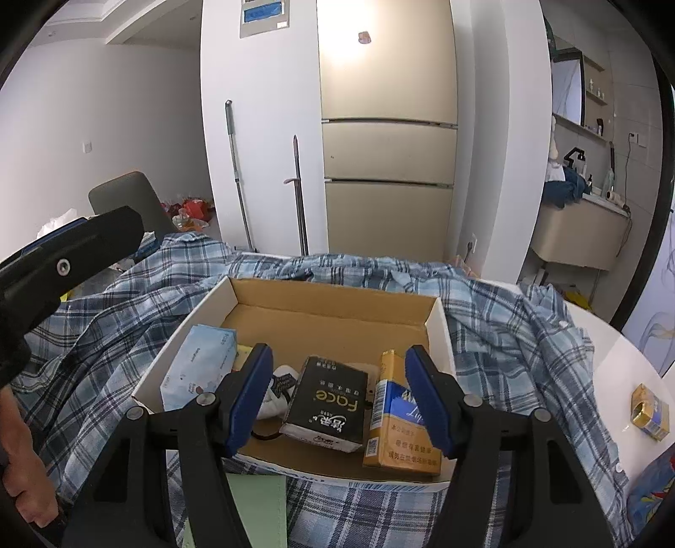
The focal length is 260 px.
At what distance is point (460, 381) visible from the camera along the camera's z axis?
21.0cm

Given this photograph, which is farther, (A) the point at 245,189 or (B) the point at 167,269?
(A) the point at 245,189

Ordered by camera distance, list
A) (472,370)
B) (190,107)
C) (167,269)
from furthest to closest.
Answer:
1. (190,107)
2. (167,269)
3. (472,370)

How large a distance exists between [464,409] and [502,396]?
172mm

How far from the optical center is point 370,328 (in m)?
0.27

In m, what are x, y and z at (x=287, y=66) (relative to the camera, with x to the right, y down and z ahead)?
(-0.281, -1.239, 1.095)

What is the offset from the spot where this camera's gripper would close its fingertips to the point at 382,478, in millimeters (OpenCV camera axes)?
(31, 101, 11)

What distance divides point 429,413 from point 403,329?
19.2 centimetres

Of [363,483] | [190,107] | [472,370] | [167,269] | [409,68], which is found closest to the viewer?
[363,483]

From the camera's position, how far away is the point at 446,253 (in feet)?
5.21

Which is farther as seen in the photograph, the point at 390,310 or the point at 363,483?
the point at 390,310

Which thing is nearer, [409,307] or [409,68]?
[409,307]

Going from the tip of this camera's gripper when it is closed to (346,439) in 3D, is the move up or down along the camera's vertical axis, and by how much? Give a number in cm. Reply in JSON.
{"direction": "down", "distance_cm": 5.8}

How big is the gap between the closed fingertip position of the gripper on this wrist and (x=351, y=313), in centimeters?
15.2

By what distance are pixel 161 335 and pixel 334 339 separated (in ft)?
0.67

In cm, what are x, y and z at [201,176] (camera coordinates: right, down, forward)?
(-181.1, -140.8, 294.8)

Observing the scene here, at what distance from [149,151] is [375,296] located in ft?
10.10

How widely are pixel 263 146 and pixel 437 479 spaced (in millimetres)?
1682

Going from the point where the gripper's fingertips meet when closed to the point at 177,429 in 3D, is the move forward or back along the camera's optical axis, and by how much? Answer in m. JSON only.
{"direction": "back", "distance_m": 0.073}

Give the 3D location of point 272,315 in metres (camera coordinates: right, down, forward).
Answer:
(-0.073, 0.040, 0.290)

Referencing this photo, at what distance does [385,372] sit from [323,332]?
0.11m

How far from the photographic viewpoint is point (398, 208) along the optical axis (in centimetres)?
100.2

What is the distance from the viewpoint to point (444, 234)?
102.4 centimetres

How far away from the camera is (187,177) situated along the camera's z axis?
2702 mm

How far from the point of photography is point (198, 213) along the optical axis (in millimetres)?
2537

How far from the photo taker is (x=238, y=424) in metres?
0.07

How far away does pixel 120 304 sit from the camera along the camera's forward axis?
0.26 metres
